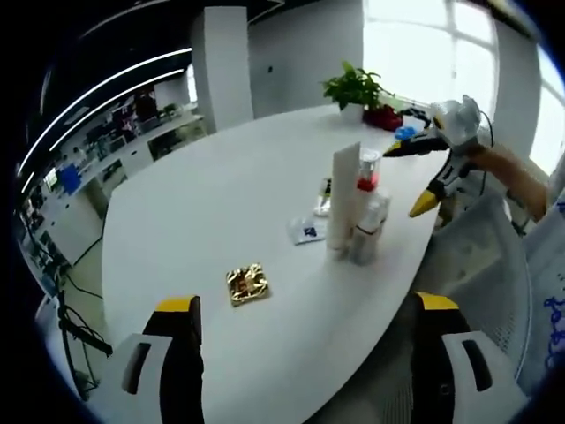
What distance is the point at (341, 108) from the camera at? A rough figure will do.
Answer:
87 centimeters
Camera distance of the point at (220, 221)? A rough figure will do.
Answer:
39 centimeters
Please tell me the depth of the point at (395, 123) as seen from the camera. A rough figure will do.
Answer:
82 centimeters
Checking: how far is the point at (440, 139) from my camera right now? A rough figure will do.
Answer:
22 centimeters
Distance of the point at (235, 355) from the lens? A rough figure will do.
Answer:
19 centimeters
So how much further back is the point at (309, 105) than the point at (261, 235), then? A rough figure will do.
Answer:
212 centimeters
